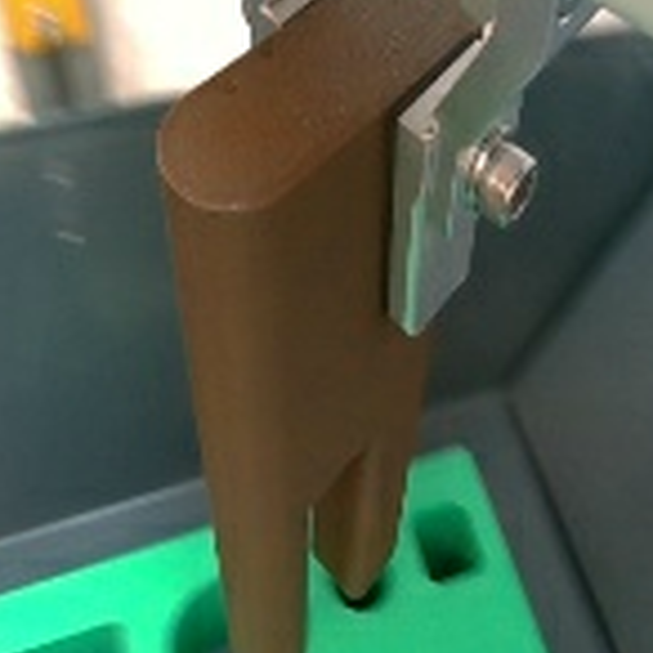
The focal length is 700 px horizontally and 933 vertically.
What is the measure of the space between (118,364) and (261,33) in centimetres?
22.0

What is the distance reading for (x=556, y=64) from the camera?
32.3 cm

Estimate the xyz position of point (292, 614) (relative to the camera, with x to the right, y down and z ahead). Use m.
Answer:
(-0.009, 0.058, 0.182)

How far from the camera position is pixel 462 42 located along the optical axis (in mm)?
122

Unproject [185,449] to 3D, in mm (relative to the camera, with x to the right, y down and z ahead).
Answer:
(-72, 48, 357)

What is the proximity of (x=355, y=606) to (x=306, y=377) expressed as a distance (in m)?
0.180

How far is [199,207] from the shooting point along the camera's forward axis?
0.102m

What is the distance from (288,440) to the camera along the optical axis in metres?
0.139

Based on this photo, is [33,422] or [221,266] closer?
[221,266]

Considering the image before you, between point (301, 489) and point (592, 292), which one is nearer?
point (301, 489)

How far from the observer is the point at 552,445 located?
0.372m

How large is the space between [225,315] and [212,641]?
0.230 m

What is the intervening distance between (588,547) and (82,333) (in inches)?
10.07

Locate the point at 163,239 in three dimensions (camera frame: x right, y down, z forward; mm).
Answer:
(-71, -28, 305)

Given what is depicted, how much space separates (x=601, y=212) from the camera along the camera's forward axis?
0.367m

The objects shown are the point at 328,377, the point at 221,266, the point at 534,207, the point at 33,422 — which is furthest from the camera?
the point at 534,207

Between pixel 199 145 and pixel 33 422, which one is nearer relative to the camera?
pixel 199 145

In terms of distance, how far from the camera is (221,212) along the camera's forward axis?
10.2 centimetres

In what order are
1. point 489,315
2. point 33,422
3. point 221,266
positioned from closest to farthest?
point 221,266
point 33,422
point 489,315

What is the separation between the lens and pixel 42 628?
0.274m

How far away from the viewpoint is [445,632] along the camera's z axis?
0.916 feet

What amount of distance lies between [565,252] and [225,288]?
0.301 meters

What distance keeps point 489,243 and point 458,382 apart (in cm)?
6.6
